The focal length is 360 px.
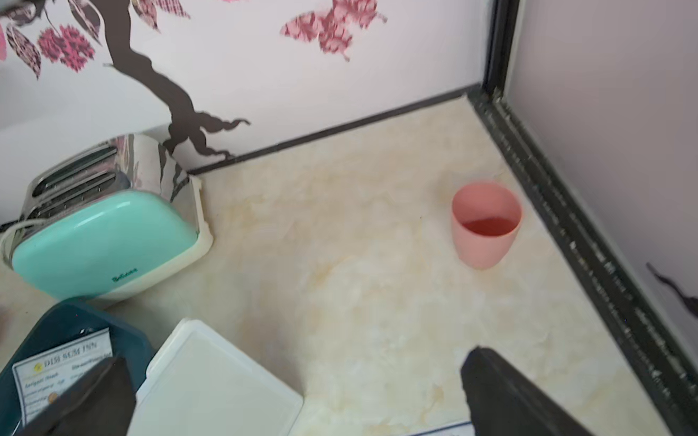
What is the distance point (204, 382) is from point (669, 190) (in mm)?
525

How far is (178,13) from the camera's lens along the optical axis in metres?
0.515

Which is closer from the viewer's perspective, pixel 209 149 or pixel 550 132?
pixel 550 132

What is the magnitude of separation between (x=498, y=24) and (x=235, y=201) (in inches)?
21.69

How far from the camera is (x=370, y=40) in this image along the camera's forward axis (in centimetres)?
62.3

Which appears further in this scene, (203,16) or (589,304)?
(203,16)

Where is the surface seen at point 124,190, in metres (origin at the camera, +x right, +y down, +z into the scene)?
(-0.327, -0.037, 0.473)

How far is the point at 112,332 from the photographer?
56.2cm

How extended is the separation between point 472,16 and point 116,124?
0.700 meters

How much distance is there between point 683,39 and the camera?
1.176 ft

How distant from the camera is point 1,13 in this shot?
44.9 centimetres

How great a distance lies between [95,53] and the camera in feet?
1.731

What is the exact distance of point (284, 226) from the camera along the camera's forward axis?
621mm

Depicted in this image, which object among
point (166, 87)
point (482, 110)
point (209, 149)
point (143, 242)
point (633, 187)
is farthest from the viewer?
point (209, 149)

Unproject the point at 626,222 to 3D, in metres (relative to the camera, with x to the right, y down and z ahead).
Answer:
(0.351, -0.001, 0.520)

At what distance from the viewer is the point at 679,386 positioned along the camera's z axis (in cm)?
46.1

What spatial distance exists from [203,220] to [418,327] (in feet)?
1.281

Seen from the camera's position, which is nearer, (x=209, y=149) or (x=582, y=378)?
(x=582, y=378)

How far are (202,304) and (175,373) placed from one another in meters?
0.260

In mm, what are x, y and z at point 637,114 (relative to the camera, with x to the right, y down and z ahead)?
(319, -112, 440)

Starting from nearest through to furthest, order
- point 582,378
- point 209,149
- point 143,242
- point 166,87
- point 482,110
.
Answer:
point 582,378 → point 143,242 → point 166,87 → point 482,110 → point 209,149

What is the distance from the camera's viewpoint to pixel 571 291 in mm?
497

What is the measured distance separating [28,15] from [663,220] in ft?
2.953
